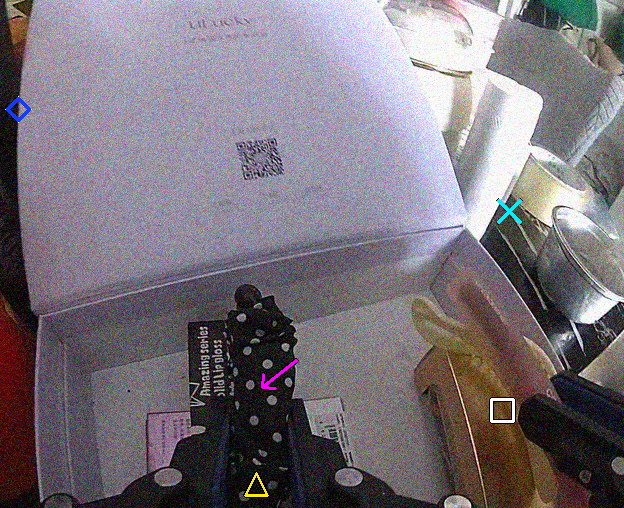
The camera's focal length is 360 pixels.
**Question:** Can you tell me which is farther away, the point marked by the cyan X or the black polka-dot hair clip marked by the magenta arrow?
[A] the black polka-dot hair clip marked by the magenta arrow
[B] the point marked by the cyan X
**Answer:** B

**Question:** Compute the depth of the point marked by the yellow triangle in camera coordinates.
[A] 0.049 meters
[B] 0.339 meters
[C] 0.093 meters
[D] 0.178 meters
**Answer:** C

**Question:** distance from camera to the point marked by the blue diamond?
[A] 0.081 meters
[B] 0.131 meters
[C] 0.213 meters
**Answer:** B

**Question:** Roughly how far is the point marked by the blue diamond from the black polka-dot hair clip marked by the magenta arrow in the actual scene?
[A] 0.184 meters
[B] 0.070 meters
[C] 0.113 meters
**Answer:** A

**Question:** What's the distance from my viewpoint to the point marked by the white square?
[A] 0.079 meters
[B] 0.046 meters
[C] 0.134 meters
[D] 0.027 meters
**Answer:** C

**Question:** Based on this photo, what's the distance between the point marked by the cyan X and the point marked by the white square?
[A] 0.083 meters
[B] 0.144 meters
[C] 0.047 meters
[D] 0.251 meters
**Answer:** D

